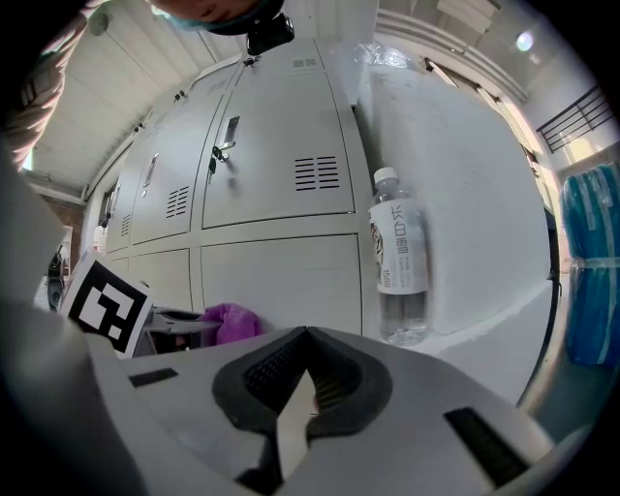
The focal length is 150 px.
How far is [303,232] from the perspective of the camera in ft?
0.666

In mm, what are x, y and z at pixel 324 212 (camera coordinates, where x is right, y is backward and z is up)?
(19, -202, 55)

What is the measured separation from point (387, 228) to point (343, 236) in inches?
2.52

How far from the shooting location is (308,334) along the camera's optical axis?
0.098 metres

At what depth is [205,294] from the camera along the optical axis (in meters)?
0.212

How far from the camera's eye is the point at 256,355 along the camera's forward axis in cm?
6.4

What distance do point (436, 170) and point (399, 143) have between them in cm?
6.8

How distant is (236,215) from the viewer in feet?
0.701

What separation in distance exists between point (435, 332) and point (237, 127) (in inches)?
18.29

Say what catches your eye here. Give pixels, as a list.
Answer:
- water bottle (401, 257)

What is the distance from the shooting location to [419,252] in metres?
0.133

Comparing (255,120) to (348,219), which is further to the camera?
(255,120)

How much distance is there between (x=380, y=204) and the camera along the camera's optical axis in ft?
0.493

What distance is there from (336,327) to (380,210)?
16.4 centimetres

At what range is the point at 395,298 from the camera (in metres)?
0.144

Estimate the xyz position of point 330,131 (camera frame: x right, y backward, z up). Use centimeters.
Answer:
(3.5, -20.9, 20.7)

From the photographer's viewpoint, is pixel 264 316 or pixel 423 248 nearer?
pixel 423 248

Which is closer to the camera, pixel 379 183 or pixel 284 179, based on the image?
pixel 379 183
